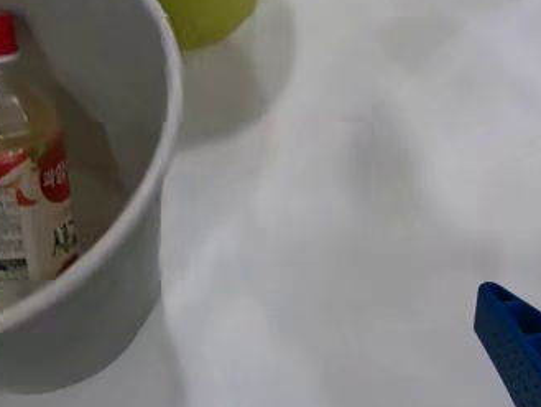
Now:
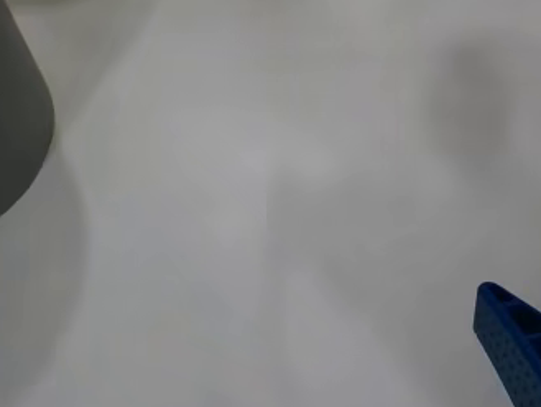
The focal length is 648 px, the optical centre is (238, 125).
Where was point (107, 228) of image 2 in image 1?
[208, 402]
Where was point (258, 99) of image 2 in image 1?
[363, 284]
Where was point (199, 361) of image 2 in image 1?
out of view
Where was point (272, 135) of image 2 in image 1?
[375, 325]
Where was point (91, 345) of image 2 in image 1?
out of view
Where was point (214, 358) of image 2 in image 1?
out of view
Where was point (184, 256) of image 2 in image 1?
out of view
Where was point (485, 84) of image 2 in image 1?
out of view
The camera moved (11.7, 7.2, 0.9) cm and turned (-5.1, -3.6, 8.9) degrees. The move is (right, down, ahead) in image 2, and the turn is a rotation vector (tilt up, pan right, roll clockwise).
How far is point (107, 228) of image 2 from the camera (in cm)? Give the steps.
Match in image 1: (208, 402)
Lens distortion: small
Corrected for the turn = (208, 402) rotated by (5.1, 3.6, -8.9) degrees = (286, 335)
Parallax in x = 286 − 107 = 179 px
Pixels from centre = 286 − 238 = 48 px
Depth = (focal length × move right − pixels from centre × move ahead) / parallax = (648 × 11.7 − 48 × 0.9) / 179 = (7581.6 − 43.2) / 179 = 7538.4 / 179 = 42.1 cm
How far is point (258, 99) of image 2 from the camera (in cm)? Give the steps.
Match in image 1: (363, 284)
Lens distortion: small
Corrected for the turn = (363, 284) rotated by (5.1, 3.6, -8.9) degrees = (422, 202)
Parallax in x = 422 − 258 = 164 px
Pixels from centre = 422 − 238 = 184 px
Depth = (focal length × move right − pixels from centre × move ahead) / parallax = (648 × 11.7 − 184 × 0.9) / 164 = (7581.6 − 165.6) / 164 = 7416 / 164 = 45.2 cm
